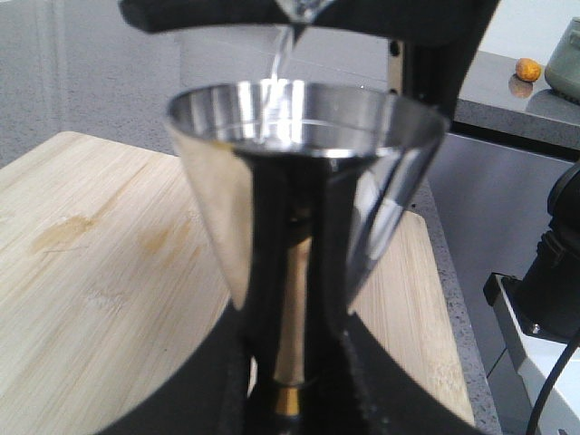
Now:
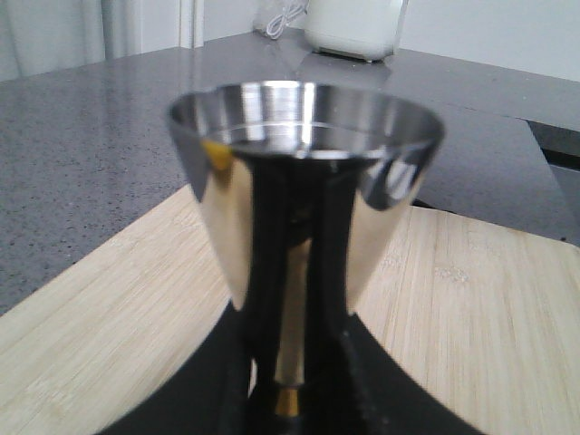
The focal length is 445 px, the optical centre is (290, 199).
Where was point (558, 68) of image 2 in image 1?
hidden
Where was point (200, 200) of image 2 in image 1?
moved
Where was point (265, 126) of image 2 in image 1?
moved
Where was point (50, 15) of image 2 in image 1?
out of view
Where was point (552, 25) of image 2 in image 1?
out of view
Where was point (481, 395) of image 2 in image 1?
hidden
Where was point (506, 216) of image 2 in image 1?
hidden
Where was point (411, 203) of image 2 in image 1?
hidden
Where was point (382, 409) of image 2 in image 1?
on the gripper
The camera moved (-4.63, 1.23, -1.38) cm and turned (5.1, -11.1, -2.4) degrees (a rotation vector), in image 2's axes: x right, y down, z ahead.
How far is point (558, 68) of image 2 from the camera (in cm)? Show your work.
In image 1: hidden, so can't triangulate
Depth ≈ 115.5 cm
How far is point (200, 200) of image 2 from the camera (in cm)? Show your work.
In image 1: it moved, so can't triangulate
Depth ≈ 7.2 cm
